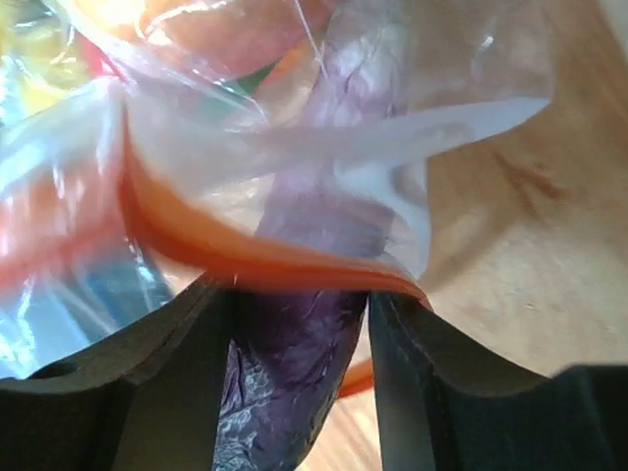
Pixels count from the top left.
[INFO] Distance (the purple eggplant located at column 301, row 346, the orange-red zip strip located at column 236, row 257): 1.1 inches
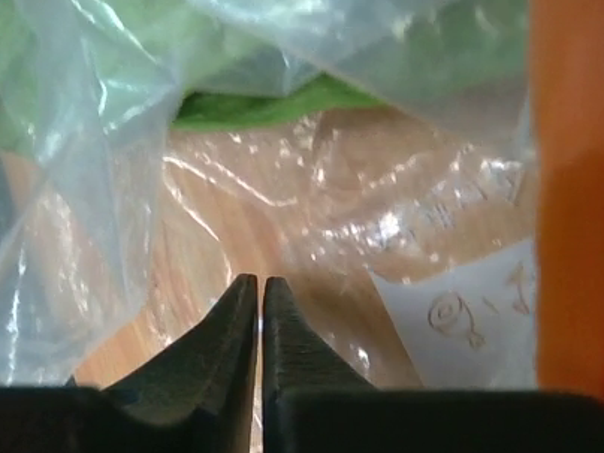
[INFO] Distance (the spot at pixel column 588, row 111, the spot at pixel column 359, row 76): 1.9 inches
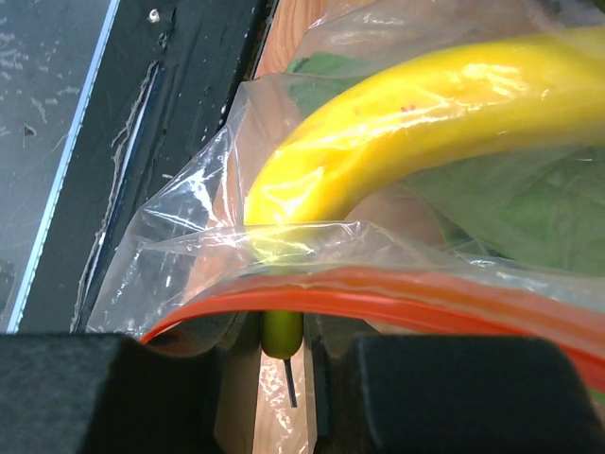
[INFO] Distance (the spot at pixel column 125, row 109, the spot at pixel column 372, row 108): 8.8 inches
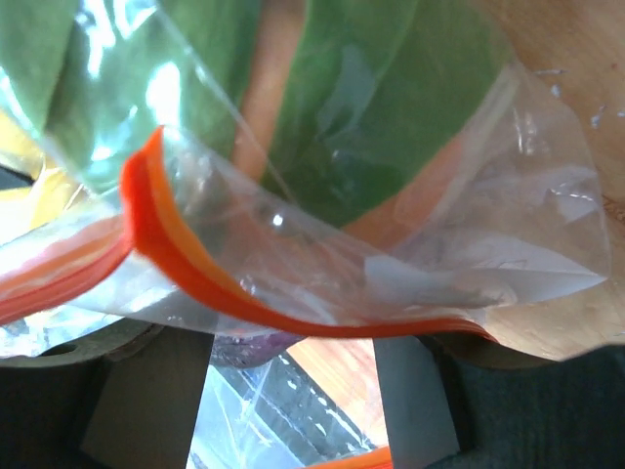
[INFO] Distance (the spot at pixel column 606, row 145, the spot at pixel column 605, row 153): 0.1 inches
